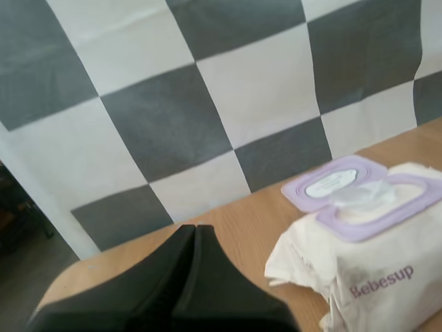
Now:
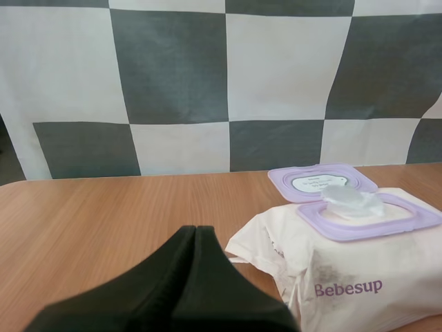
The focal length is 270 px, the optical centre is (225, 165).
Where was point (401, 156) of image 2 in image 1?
[410, 120]
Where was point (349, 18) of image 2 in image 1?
[305, 24]
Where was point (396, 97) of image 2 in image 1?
[380, 70]
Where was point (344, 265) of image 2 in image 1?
[370, 262]
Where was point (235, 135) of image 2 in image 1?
[244, 159]
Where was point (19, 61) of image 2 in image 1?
[44, 166]
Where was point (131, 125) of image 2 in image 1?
[150, 184]
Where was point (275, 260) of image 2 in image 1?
[310, 272]
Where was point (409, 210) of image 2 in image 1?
[420, 185]
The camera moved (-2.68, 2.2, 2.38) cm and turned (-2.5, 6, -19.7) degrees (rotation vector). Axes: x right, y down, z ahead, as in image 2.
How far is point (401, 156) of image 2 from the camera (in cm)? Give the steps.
Match in image 1: (410, 120)
Lens distortion: small
Without the rotation = (410, 120) rotated by (2.5, -6, 19.7) degrees = (378, 168)
Parallax in x = 378 - 401 = -23 px
Pixels from centre = 378 - 225 = 153 px
Depth = (focal length × move right - pixels from centre × move ahead) / parallax = (270 × (-2.68) - 153 × 2.38) / (-23) = (-723.6 - 364.14) / (-23) = -1087.74 / (-23) = 47.3 cm
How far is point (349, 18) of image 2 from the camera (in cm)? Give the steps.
Match in image 1: (305, 24)
Lens distortion: small
Without the rotation = (305, 24) rotated by (2.5, -6, 19.7) degrees = (321, 44)
Parallax in x = 321 - 349 = -28 px
Pixels from centre = 321 - 225 = 96 px
Depth = (focal length × move right - pixels from centre × move ahead) / parallax = (270 × (-2.68) - 96 × 2.38) / (-28) = (-723.6 - 228.48) / (-28) = -952.08 / (-28) = 34.0 cm
